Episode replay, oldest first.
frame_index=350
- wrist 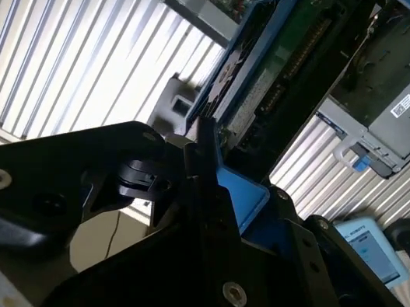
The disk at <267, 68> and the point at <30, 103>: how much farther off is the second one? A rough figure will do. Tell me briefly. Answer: Approximately 382 millimeters.
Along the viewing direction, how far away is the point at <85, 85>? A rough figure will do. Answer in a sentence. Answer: The point at <85, 85> sits about 509 millimeters away.
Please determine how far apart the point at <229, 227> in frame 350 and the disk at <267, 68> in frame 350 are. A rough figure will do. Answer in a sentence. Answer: That's roughly 88 millimeters.
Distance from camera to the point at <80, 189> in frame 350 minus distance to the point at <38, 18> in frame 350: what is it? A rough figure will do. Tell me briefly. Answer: Something like -389 millimeters.
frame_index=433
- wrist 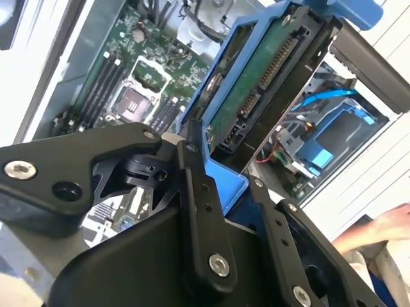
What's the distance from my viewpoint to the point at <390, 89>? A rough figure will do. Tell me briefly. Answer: 324 millimeters from the camera.
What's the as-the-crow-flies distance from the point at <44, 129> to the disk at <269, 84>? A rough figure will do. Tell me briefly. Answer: Close to 404 millimeters.
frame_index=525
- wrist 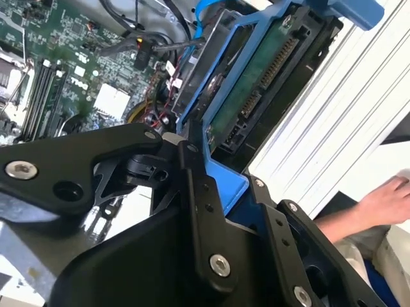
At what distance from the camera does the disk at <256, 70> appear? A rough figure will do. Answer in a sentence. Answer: Its depth is about 136 millimeters.
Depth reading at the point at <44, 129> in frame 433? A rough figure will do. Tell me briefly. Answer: Estimated at 409 millimeters.
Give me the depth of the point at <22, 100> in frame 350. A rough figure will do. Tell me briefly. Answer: About 524 millimeters.
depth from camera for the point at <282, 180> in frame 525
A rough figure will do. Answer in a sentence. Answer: I'd estimate 515 millimeters.
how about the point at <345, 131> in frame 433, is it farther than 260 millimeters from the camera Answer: Yes
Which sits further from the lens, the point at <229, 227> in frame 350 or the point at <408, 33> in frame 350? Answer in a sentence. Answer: The point at <408, 33> in frame 350 sits farther back.
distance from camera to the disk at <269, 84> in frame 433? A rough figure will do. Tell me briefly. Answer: Estimated at 130 millimeters.
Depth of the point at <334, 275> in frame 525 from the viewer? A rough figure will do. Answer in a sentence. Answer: The depth is 88 millimeters.
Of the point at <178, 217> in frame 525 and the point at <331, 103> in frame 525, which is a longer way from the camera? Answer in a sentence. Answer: The point at <331, 103> in frame 525 is the farther one.
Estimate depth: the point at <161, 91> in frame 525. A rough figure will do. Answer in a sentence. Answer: Its depth is about 365 millimeters.
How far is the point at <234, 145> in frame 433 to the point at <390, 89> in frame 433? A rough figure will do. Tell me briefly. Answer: Roughly 301 millimeters in a straight line.
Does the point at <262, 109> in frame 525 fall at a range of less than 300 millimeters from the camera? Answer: Yes
